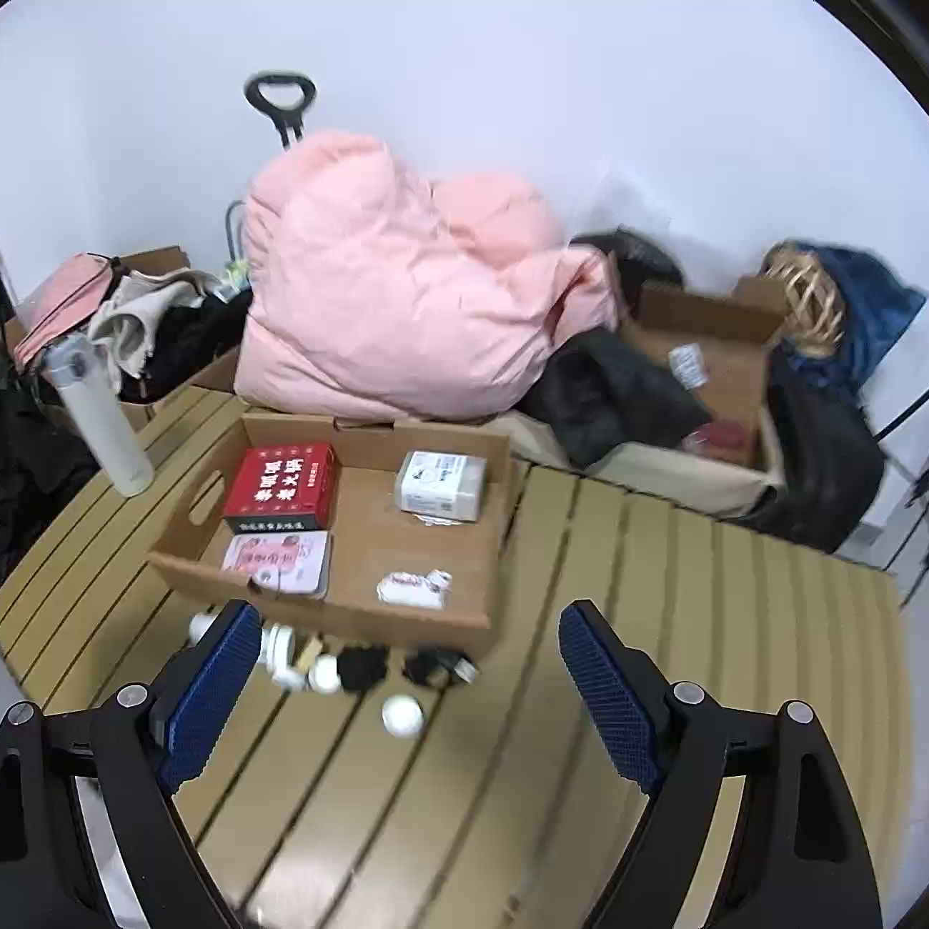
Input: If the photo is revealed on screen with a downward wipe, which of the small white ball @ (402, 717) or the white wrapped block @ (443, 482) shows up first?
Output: The white wrapped block
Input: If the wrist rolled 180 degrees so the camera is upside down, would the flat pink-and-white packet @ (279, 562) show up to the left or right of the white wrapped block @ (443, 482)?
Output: Right
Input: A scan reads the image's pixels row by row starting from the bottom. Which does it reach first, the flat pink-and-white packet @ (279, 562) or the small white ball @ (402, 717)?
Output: The small white ball
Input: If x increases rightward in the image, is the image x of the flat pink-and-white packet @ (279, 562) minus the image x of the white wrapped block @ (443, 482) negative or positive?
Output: Negative
